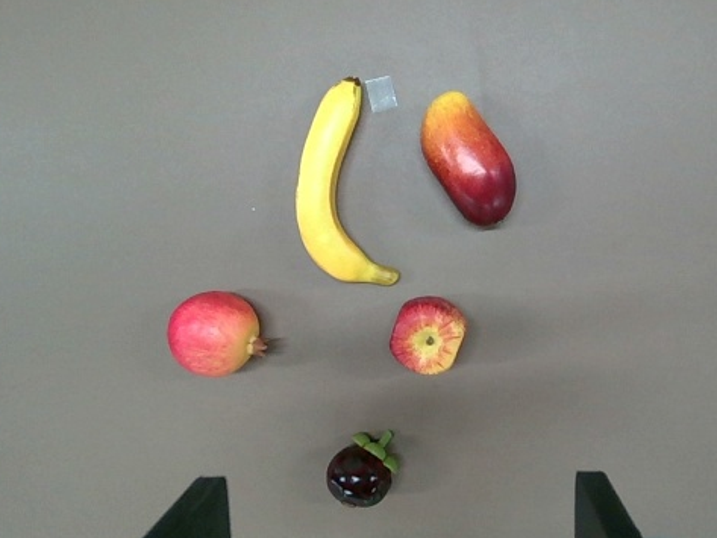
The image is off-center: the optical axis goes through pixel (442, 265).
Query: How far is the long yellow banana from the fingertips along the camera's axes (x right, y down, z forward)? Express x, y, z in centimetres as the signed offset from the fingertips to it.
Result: (-9.4, -13.3, 35.8)
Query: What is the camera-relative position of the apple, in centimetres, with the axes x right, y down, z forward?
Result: (-1.1, 6.1, 51.1)
